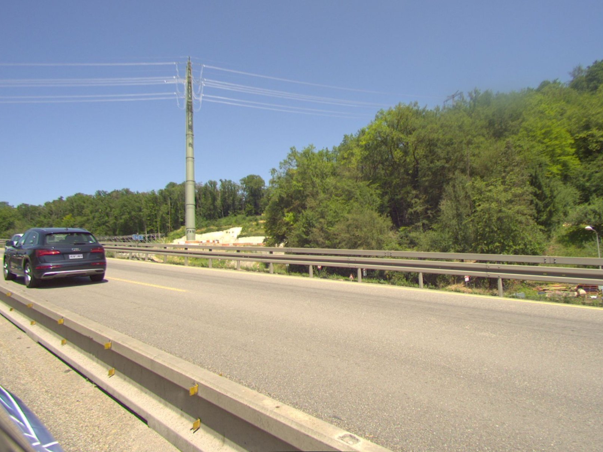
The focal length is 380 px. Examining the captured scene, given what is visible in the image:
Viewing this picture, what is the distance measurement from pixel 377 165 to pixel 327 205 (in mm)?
16098

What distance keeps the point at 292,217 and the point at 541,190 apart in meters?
42.0

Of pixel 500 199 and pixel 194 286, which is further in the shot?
pixel 500 199

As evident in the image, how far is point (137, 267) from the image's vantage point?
17.1 metres

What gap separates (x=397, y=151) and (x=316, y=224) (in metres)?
17.4

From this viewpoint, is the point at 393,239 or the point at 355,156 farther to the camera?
the point at 355,156

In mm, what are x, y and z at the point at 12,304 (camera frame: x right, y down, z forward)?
(-4970, 1319, 6711)

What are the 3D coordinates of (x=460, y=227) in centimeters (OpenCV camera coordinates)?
(1846, 16, 4279)

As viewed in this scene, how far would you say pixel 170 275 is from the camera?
1369cm

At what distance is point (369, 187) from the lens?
65677mm

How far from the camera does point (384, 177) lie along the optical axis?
258 ft

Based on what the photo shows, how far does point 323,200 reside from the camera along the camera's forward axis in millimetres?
63622

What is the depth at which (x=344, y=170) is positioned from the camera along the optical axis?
6892 cm

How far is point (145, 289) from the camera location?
1006 cm

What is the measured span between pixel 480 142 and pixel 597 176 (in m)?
17.0

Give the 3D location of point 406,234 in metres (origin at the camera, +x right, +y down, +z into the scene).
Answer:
(15.10, 1.24, 53.24)

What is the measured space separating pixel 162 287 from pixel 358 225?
3870cm

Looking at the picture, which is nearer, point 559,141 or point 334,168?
point 559,141

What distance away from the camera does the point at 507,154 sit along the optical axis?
43.5 meters

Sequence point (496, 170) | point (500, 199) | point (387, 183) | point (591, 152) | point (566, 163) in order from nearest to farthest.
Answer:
1. point (500, 199)
2. point (496, 170)
3. point (566, 163)
4. point (591, 152)
5. point (387, 183)

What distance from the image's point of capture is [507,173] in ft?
142

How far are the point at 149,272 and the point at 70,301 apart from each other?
6.50m

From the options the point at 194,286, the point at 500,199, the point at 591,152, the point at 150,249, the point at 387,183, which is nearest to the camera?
the point at 194,286
